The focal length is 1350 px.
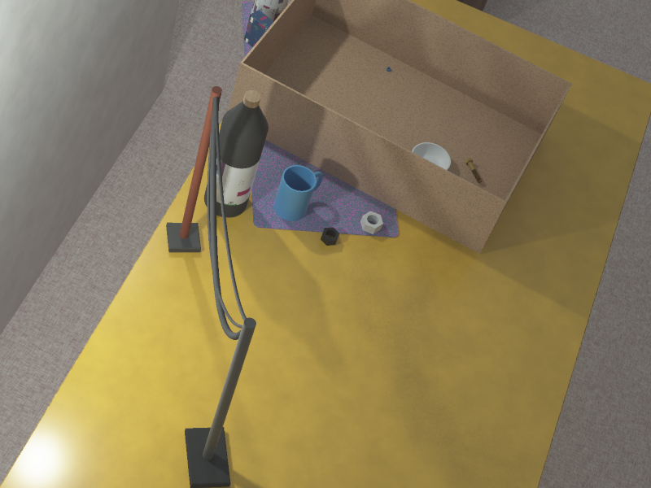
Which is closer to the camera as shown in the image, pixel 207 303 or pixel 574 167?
pixel 207 303

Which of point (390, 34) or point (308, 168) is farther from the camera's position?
point (390, 34)

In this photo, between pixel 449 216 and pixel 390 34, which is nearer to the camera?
pixel 449 216

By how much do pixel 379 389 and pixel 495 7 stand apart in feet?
7.086

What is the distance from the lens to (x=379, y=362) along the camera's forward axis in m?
2.563

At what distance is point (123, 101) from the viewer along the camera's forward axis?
3445mm

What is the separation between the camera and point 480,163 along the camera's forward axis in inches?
115.04

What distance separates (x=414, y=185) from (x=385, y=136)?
0.224 meters

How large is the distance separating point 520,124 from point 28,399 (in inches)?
51.41

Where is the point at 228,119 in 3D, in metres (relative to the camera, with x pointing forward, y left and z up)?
(2.510, 0.181, 0.232)

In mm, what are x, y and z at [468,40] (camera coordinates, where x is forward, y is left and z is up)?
(2928, -309, 442)

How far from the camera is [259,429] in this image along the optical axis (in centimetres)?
242.0

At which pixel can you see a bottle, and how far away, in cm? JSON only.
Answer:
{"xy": [240, 153], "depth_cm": 253.2}

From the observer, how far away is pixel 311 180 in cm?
269.0

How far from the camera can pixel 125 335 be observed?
247.6 cm

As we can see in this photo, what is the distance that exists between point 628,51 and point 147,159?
5.488ft

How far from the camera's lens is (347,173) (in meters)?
2.788

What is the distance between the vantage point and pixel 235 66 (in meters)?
3.958
